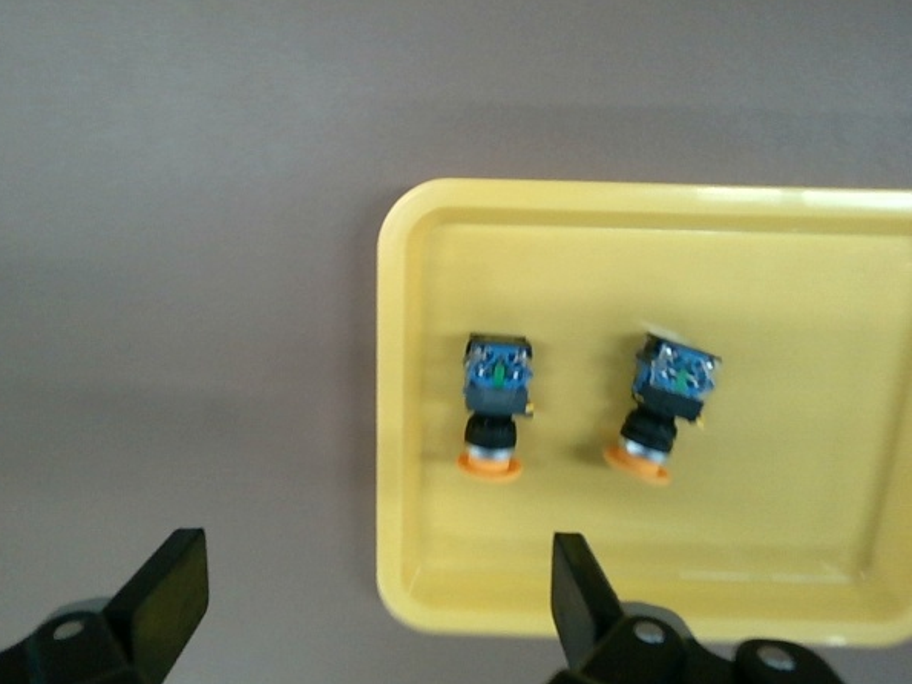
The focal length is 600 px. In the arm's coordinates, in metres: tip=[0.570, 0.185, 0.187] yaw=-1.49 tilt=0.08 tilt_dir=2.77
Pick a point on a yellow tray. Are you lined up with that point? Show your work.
Yellow tray: pixel (791, 269)
Where the gripper would land: (414, 379)
Error right in the picture: about 0.213 m
Error up in the picture: about 0.058 m
Picture right, in the arm's axes = (cos(yaw), sin(yaw)) = (cos(-1.49), sin(-1.49)) = (0.081, -0.997)
Picture up, in the arm's axes = (-sin(yaw), cos(yaw)) = (0.997, 0.081)
Move = error right * picture right + error up * picture up = 0.213 * (0.081, -0.997) + 0.058 * (0.997, 0.081) = (0.075, -0.208) m
Target = tip + move = (0.570, 0.185) + (0.075, -0.208) = (0.645, -0.023) m
Distance to move = sqrt(0.075^2 + (-0.208)^2) = 0.221 m
Lined up (within 0.02 m)? 0.221 >= 0.02, so no
